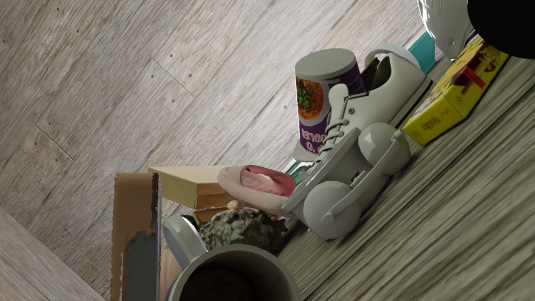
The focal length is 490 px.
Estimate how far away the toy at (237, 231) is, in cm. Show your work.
Opposite edges: (200, 226), (285, 232)
Real size across the view ≈ 12.4 cm
Size in the image = √((285 − 200)² + (232 − 226)²) = 85 px
Depth = focal length × real size / size in the image = 490 × 12.4 / 85 = 71.5 cm
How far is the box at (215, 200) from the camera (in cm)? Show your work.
Opposite edges: (148, 168), (277, 250)
Real size across the view ≈ 27.9 cm
Size in the image = √((277 − 148)² + (250 − 168)²) = 153 px
Depth = focal length × real size / size in the image = 490 × 27.9 / 153 = 89.4 cm
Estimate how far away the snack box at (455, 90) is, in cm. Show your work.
Opposite edges: (493, 47), (417, 143)
Real size across the view ≈ 10.9 cm
Size in the image = √((493 − 417)² + (143 − 47)²) = 122 px
Depth = focal length × real size / size in the image = 490 × 10.9 / 122 = 43.8 cm
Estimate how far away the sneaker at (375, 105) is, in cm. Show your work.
Opposite edges: (411, 53), (324, 147)
Real size across the view ≈ 15.5 cm
Size in the image = √((411 − 324)² + (147 − 53)²) = 128 px
Depth = focal length × real size / size in the image = 490 × 15.5 / 128 = 59.3 cm
